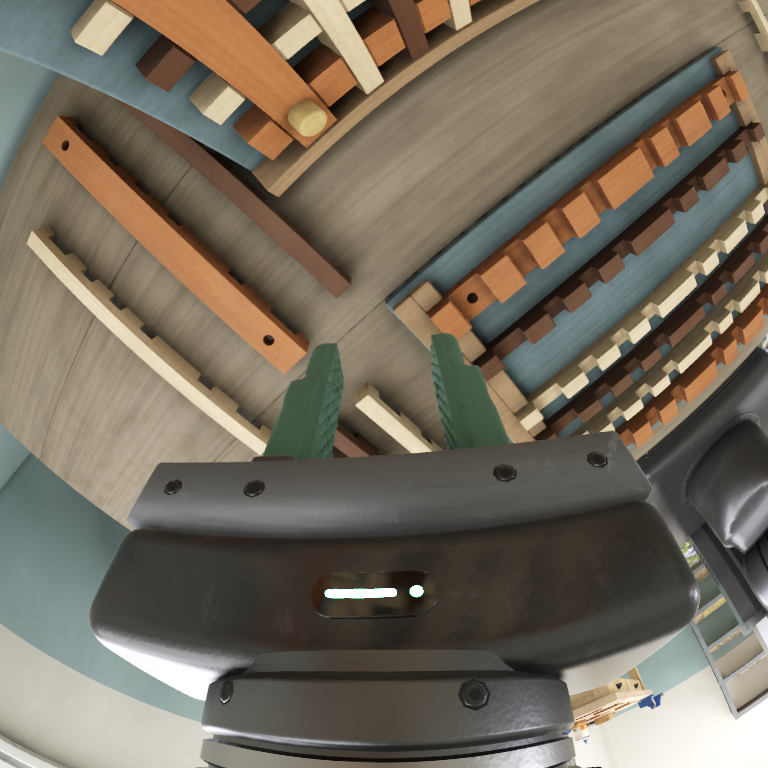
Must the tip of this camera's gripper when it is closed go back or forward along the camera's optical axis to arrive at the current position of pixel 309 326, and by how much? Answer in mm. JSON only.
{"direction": "forward", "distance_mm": 79}

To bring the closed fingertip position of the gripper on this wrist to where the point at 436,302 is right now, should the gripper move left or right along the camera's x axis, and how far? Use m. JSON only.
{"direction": "right", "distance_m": 0.031}

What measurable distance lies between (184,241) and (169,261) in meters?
0.02

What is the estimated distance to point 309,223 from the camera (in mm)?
210

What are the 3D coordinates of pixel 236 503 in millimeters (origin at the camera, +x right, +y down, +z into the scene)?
(-29, 24, 69)

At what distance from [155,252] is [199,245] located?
2.9 cm

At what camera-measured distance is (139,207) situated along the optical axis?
176 millimetres

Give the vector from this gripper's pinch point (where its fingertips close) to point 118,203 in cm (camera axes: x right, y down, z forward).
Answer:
(-16.3, -9.9, 0.9)

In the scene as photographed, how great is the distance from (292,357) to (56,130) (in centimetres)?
23.4

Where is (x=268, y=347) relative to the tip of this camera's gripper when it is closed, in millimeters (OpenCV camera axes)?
(-73, -12, 65)

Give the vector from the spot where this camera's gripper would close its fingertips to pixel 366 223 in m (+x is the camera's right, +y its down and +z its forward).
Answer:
(-0.011, -0.085, 0.049)

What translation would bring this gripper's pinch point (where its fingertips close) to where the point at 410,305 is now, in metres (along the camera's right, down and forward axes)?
(0.015, -0.036, 0.057)

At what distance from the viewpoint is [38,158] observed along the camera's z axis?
157 mm

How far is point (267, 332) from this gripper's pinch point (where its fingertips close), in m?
0.10

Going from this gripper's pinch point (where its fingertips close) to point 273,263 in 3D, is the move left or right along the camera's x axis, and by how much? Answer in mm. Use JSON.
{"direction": "left", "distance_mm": 69}

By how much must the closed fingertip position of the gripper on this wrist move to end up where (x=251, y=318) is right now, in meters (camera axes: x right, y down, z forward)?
(-0.081, -0.029, 0.055)

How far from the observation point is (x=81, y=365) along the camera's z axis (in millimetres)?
241

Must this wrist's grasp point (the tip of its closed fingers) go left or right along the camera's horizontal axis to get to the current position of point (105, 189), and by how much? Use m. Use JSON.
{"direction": "left", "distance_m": 0.172}

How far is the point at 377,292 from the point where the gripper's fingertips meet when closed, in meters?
0.09

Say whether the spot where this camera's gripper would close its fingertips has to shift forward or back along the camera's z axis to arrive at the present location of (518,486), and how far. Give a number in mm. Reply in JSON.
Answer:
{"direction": "back", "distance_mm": 97}
